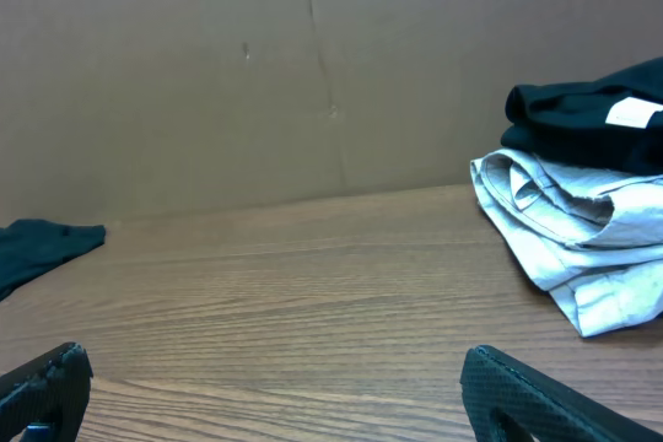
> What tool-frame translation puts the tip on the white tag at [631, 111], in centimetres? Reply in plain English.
26.7 cm right, 2.2 cm up and 23.4 cm forward, relative to the hand.
